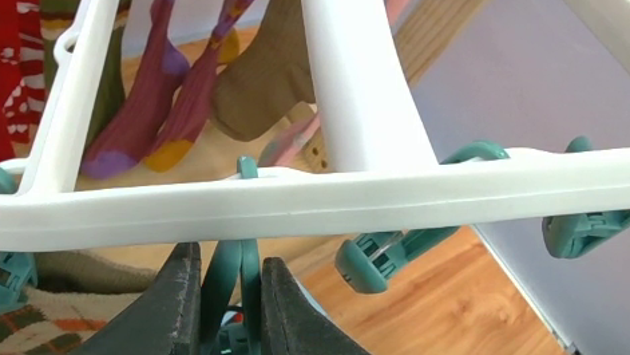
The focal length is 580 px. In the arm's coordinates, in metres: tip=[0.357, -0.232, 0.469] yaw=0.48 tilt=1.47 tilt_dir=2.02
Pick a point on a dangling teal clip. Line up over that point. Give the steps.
Dangling teal clip: pixel (238, 328)
Going straight down, the gripper lands at: (233, 263)
Offset right in the image ~ 0.001 m
Offset up in the image ~ -0.018 m
Image right, in the arm's axes = (cos(yaw), sin(yaw)) = (cos(0.48), sin(0.48)) = (0.887, 0.462)
Image up, in the arm's axes = (-sin(yaw), cos(yaw)) = (-0.462, 0.887)
Move = offset right * image right + offset up * image up = 0.001 * (0.887, 0.462) + (-0.018) * (-0.462, 0.887) = (0.009, -0.016) m
New position = tip + move = (0.357, -0.232) + (0.009, -0.016) = (0.366, -0.248) m
Length of the move = sqrt(0.009**2 + (-0.016)**2) = 0.018 m
Lined up to begin with (within 0.02 m)? 0.018 < 0.02, so yes
